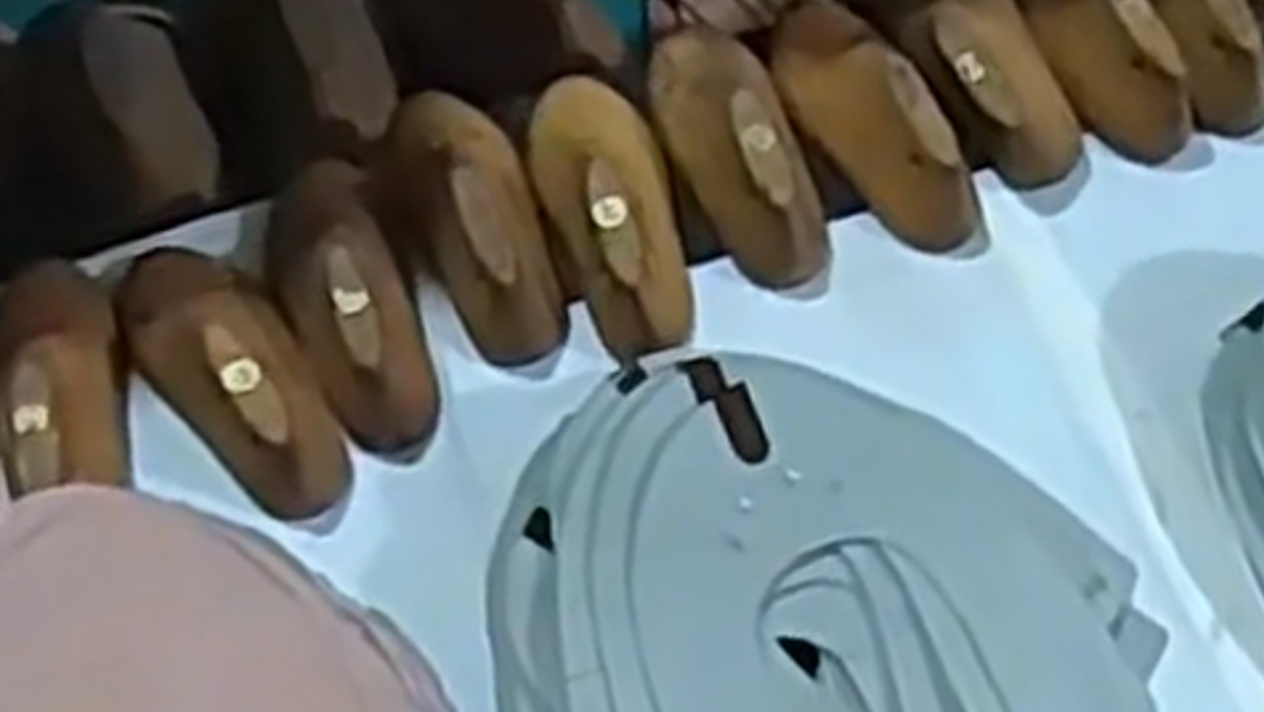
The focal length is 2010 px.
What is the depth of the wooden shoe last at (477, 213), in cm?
80.2
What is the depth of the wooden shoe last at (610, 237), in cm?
80.0
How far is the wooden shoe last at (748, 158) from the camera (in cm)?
82.1
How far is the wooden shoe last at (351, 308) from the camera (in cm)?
77.7
